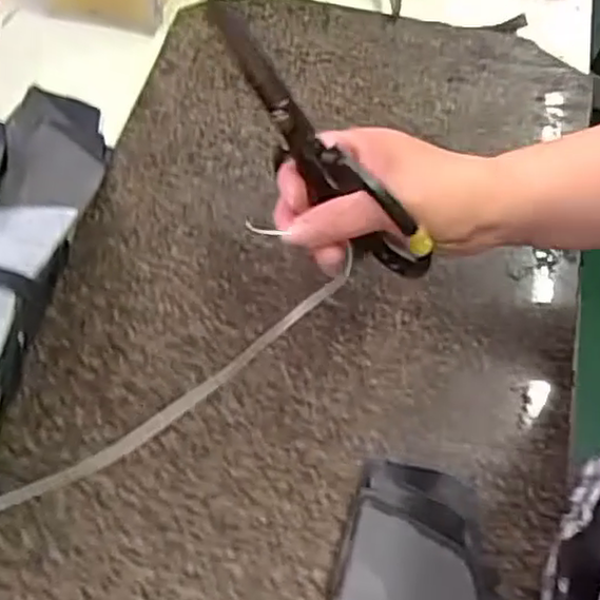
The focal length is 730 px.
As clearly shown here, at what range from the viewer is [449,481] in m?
0.433

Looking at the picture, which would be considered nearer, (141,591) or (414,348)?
(141,591)

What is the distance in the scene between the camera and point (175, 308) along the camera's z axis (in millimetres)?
483

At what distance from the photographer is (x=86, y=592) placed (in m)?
0.418

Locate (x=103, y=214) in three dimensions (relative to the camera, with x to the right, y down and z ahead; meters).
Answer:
(-0.135, -0.061, 0.511)

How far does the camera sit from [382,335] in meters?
0.473

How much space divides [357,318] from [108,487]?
179 millimetres

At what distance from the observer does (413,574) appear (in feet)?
1.313

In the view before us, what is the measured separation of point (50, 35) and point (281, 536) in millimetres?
440

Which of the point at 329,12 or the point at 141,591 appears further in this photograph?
the point at 329,12

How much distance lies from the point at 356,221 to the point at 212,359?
0.148m

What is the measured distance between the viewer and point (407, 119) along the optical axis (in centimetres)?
54.0

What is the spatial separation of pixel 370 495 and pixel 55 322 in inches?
9.01

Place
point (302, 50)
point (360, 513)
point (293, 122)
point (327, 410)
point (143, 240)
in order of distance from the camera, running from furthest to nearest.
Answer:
point (302, 50), point (143, 240), point (327, 410), point (360, 513), point (293, 122)

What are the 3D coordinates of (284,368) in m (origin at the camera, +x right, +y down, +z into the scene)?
(-0.009, 0.041, 0.463)

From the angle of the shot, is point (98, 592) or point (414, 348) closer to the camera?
point (98, 592)

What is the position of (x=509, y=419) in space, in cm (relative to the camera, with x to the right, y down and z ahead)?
(13.0, 7.2, 44.7)

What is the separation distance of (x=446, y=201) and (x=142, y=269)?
223mm

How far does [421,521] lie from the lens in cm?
41.2

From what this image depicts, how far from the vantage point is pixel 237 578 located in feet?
1.368

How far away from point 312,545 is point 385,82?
337 mm

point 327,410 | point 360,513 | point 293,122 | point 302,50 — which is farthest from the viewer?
point 302,50

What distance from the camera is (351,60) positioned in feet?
1.852
